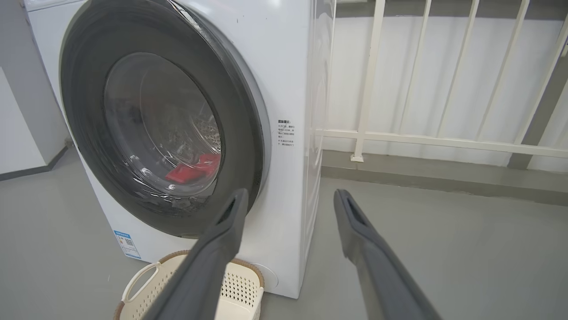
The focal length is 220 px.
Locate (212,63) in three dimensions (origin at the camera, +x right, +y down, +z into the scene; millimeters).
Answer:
(-102, -163, 315)

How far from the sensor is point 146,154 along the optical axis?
563 millimetres

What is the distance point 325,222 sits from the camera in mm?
907

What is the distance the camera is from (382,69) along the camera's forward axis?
1146 mm

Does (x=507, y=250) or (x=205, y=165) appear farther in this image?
(x=507, y=250)

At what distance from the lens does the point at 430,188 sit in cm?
113.5

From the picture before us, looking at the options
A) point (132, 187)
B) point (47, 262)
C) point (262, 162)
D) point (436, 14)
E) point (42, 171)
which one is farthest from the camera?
point (42, 171)

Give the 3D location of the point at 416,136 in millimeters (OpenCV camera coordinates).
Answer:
(731, -212, 1168)

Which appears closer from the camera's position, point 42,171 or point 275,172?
point 275,172

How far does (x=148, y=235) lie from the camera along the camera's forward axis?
0.625 m

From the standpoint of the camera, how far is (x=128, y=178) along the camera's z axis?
0.521 m

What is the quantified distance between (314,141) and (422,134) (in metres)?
1.022

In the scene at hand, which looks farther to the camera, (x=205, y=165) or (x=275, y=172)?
(x=205, y=165)

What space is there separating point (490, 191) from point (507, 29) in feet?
2.519

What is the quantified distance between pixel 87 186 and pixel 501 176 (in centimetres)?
225.2

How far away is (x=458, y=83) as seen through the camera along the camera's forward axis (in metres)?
1.073

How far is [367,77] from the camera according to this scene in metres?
1.103

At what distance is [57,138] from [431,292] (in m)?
2.204

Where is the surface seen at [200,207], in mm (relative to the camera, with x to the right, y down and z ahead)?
(-185, 71, 489)

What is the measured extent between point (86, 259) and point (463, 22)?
6.121 ft

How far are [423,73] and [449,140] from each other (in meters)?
0.377

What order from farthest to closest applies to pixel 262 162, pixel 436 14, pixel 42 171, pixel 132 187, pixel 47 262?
pixel 42 171 > pixel 436 14 > pixel 47 262 > pixel 132 187 > pixel 262 162

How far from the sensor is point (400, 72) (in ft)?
3.711
